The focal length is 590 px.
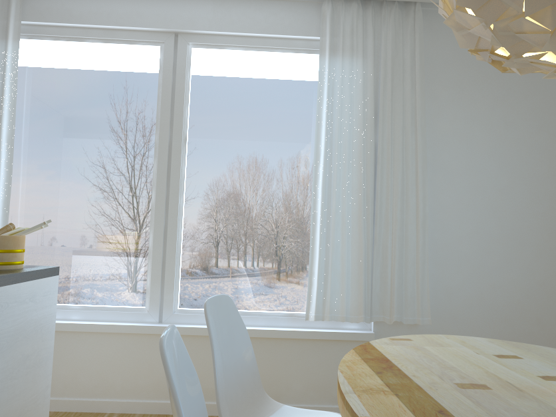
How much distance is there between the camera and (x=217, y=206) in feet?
12.8

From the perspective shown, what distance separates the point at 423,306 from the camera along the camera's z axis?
12.3ft

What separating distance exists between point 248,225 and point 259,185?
0.27 m

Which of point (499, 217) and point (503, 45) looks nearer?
point (503, 45)

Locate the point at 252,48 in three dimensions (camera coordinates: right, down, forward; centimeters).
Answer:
(-17, -108, 394)

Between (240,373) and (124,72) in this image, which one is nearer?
(240,373)

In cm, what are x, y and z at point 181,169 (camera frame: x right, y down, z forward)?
(-63, -26, 387)

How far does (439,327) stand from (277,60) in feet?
6.77

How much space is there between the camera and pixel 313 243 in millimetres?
3781

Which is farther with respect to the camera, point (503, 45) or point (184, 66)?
point (184, 66)

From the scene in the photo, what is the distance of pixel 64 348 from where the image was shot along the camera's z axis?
371cm

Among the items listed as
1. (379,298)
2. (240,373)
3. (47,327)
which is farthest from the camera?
(379,298)

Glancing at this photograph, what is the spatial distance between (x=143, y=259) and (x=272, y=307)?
90 cm

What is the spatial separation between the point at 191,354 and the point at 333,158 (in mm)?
1532

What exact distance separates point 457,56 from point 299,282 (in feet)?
6.06

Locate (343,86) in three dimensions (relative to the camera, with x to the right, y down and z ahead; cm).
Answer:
(43, -79, 380)

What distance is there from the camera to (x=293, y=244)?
3.90 m

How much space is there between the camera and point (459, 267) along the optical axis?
12.7 ft

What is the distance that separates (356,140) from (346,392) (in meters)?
2.42

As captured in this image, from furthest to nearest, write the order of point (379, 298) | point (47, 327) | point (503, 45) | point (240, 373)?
1. point (379, 298)
2. point (47, 327)
3. point (240, 373)
4. point (503, 45)

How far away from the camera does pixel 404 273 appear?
148 inches

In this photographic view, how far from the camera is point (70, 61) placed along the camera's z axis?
3887 millimetres

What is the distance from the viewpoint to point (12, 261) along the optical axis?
2.42m
